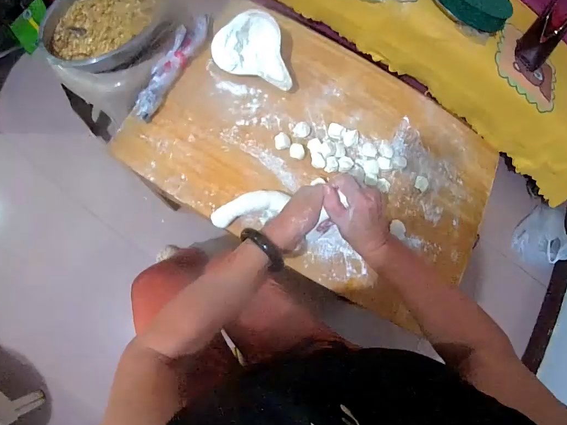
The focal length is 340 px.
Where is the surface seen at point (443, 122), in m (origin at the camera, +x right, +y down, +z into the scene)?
(0.329, -0.180, 0.624)

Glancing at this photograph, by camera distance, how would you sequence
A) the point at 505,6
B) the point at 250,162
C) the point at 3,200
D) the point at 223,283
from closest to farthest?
the point at 223,283 < the point at 250,162 < the point at 505,6 < the point at 3,200

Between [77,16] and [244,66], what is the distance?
1.236 ft

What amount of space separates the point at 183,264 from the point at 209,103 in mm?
295

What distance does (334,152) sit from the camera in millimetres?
578

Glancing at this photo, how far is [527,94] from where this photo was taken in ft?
2.55

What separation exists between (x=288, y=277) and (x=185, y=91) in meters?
0.38

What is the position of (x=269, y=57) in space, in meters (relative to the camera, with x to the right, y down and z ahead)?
(-0.024, -0.274, 0.561)

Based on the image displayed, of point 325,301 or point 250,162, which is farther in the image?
point 250,162

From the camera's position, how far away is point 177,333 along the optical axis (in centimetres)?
35.5

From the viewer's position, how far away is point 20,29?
0.85 m

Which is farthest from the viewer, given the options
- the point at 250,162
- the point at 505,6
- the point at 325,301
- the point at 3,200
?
the point at 3,200

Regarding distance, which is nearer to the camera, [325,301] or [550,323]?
[325,301]

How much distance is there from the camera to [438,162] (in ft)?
2.05

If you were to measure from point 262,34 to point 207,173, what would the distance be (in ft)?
0.90

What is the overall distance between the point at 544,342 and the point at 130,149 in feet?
4.94

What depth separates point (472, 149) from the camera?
2.102 ft

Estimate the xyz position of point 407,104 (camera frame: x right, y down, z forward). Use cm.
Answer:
(25.3, -21.6, 63.3)

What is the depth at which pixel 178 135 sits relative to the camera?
57.3 centimetres

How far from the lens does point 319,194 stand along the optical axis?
450 mm

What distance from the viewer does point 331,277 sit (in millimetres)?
556

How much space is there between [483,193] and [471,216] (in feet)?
0.21

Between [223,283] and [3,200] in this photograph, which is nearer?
[223,283]
